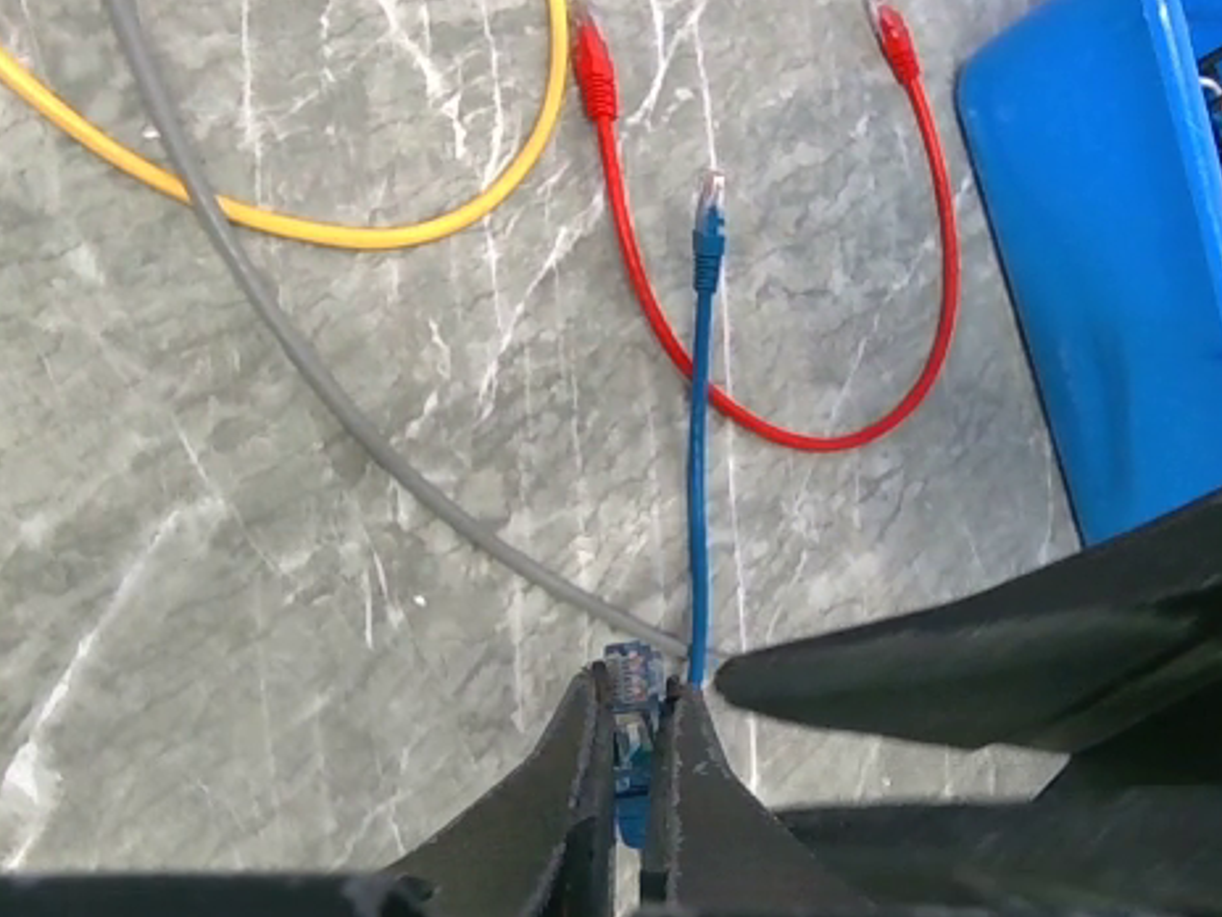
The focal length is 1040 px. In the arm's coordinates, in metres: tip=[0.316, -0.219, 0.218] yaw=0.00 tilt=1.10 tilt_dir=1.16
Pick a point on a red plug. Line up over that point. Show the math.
Red plug: pixel (591, 59)
Going straight down, the gripper lands at: (252, 676)
Error right in the picture ≈ 0.105 m
Error up in the picture ≈ 0.227 m
Picture right, in the arm's axes = (cos(yaw), sin(yaw)) = (cos(0.00), sin(0.00)) = (1.000, 0.000)
Picture up, in the arm's axes = (-sin(yaw), cos(yaw)) = (0.000, 1.000)
Move = error right · picture right + error up · picture up = 0.105 · (1.000, 0.000) + 0.227 · (0.000, 1.000) = (0.105, 0.227) m
Goal = tip + move = (0.316, -0.219) + (0.105, 0.227) = (0.421, 0.008) m
Distance to move = √(0.105² + 0.227²) = 0.250 m
Lined up before moving (within 0.02 m)? 0.250 ≥ 0.02, so no
